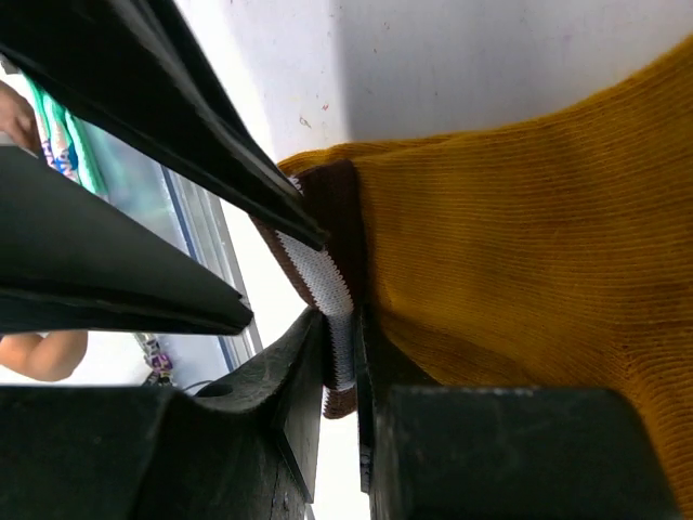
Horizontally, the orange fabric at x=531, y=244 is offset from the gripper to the right.
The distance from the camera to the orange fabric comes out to 9 cm.
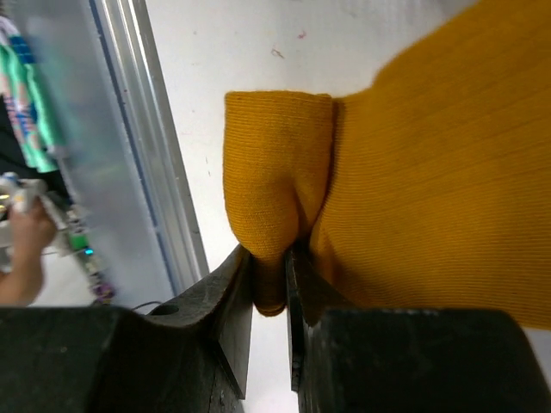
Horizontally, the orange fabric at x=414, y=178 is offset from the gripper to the right.
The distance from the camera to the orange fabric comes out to 10 cm.
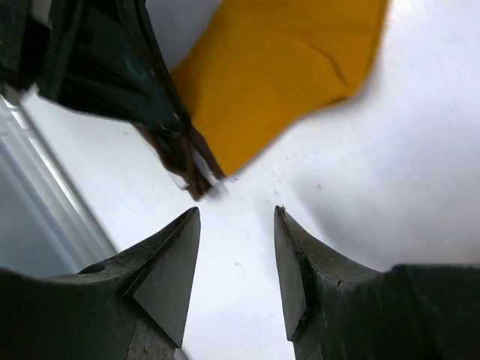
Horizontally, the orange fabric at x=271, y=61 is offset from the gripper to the right.
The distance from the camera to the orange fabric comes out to 17 cm.
